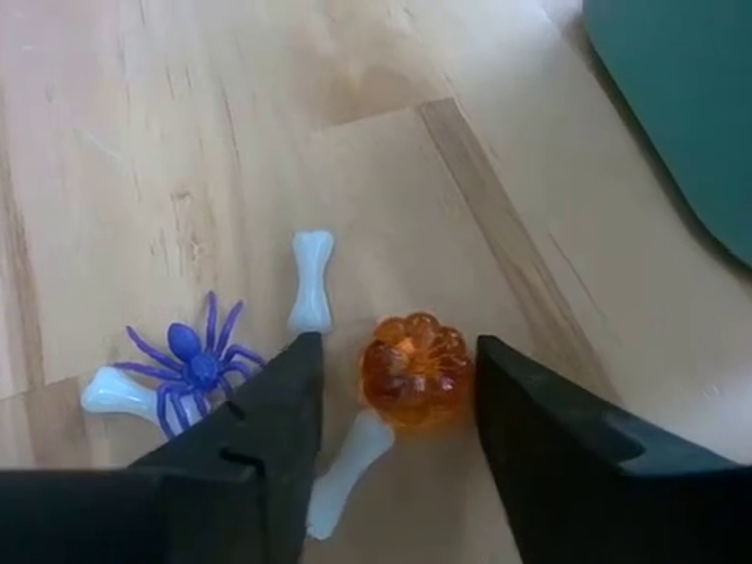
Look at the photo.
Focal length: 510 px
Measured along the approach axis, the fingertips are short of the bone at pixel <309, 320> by 0.7 centimetres.
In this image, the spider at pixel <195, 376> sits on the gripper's left.
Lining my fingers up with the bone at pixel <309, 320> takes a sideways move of 2.1 centimetres left.
